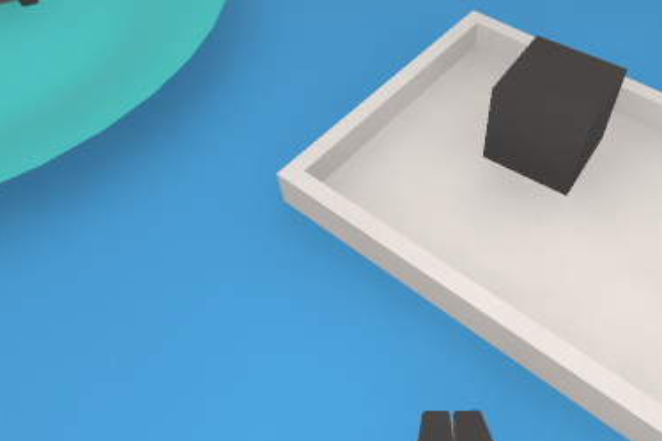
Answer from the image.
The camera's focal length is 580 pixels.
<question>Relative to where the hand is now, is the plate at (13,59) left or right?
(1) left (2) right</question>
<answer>(1) left</answer>
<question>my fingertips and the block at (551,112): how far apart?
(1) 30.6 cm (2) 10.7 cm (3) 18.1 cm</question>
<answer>(2) 10.7 cm</answer>
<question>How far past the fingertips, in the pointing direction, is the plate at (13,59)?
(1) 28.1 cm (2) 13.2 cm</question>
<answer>(2) 13.2 cm</answer>
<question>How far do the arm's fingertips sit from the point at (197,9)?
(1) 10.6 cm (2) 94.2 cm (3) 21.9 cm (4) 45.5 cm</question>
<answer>(3) 21.9 cm</answer>
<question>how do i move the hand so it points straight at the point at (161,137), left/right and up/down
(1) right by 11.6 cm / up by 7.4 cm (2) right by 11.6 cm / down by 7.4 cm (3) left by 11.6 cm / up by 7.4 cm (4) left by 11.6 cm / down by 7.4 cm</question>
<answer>(3) left by 11.6 cm / up by 7.4 cm</answer>
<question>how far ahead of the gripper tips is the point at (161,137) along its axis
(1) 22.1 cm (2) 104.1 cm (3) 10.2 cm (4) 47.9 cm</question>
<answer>(3) 10.2 cm</answer>
